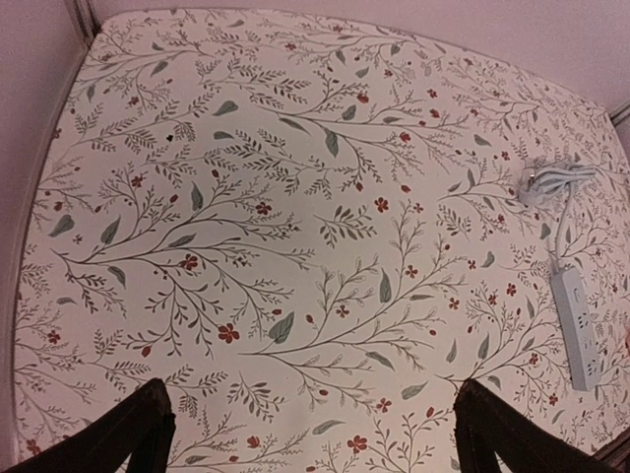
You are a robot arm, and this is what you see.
Which edge of the image, right or left, is the white plug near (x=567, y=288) closer to than the gripper is?
Answer:
Right
Seen from the camera, to align the gripper with the white plug, should I move the gripper left or right?
Answer:
Right
